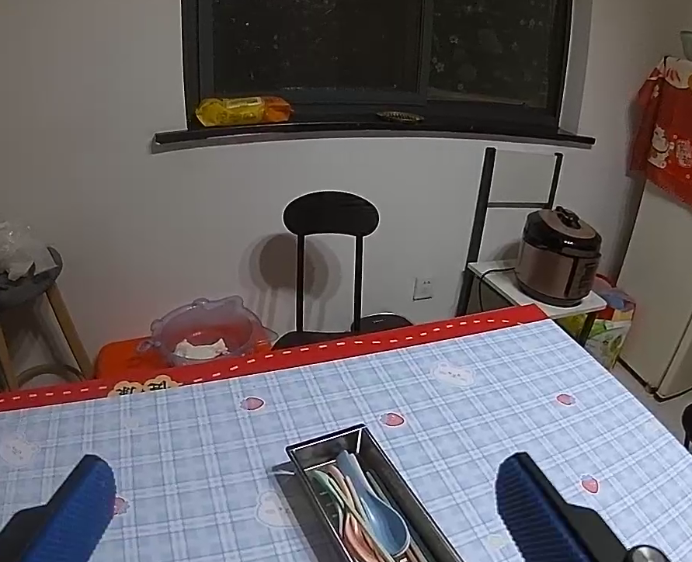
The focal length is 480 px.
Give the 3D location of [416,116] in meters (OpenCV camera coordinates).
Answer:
(0.230, -0.529, 1.459)

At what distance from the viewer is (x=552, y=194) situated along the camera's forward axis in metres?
1.73

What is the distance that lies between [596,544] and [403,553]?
15.28 inches

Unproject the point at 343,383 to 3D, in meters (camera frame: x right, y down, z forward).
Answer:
(-0.002, 0.139, 0.643)

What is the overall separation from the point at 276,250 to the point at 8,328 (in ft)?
2.82

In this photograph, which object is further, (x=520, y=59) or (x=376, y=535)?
(x=520, y=59)

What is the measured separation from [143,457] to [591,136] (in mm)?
1888

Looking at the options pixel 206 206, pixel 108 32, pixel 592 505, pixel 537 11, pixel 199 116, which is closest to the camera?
pixel 592 505

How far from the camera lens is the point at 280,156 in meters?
1.30

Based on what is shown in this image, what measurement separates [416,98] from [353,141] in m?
0.31

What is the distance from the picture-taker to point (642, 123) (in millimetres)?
1639

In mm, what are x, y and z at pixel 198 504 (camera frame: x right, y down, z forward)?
(-155, 236, 450)

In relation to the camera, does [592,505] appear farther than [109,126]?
No

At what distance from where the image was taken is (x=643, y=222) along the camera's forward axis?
1739mm

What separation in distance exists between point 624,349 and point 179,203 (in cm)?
191.3

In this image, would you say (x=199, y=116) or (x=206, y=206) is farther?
(x=206, y=206)

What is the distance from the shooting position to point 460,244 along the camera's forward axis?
5.527ft

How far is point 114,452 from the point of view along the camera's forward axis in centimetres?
49.6

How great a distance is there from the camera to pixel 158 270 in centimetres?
130.0

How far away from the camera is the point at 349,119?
1.33m

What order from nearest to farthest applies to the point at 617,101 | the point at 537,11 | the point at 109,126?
the point at 109,126 → the point at 537,11 → the point at 617,101

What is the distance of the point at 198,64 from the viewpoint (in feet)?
3.84

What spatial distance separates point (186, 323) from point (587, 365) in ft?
3.49
